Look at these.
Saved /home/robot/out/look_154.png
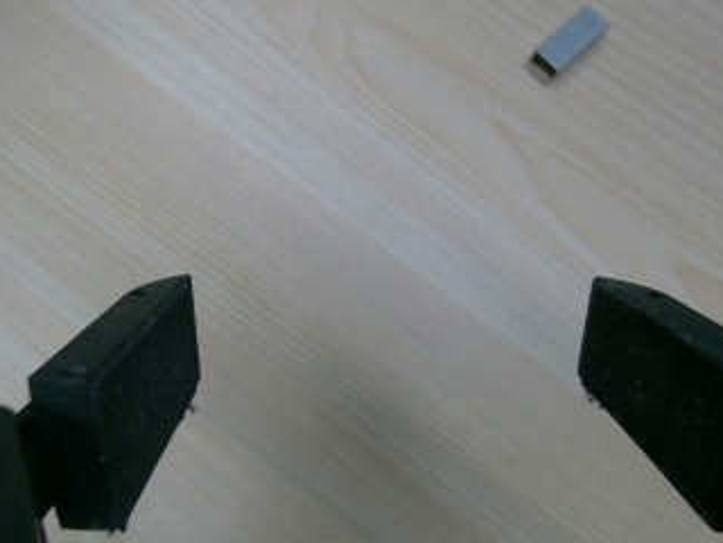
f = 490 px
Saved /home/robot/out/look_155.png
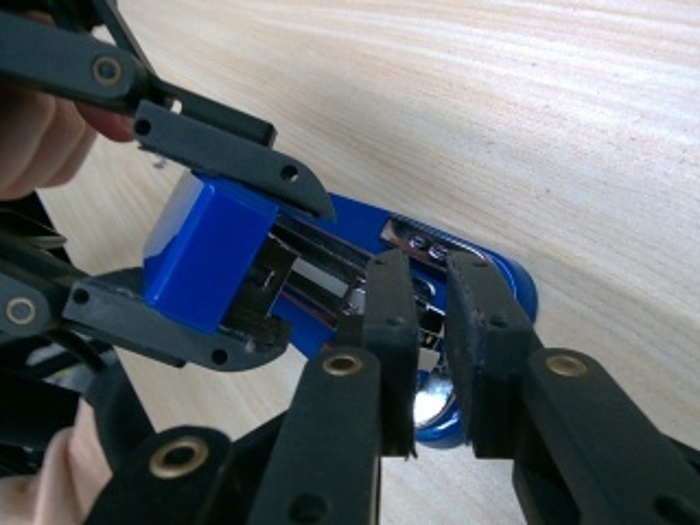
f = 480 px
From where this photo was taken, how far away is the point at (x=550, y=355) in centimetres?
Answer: 6.5 centimeters.
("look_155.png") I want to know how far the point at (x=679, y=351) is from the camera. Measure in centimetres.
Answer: 10.6 centimeters.
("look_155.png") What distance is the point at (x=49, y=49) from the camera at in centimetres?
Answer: 8.8 centimeters.
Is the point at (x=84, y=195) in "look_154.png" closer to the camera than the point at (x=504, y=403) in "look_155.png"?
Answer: No.
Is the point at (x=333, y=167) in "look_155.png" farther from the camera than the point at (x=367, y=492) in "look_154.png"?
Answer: Yes.
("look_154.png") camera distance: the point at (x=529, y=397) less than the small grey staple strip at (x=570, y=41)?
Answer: Yes.
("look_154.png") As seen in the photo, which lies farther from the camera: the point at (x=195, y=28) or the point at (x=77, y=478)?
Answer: The point at (x=195, y=28).
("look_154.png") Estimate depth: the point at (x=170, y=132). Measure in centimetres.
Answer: 17.3 centimeters.
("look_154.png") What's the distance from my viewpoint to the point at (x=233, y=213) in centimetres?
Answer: 16.8 centimeters.
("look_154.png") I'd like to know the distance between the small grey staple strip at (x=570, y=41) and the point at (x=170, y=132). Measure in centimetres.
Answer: 16.0 centimeters.
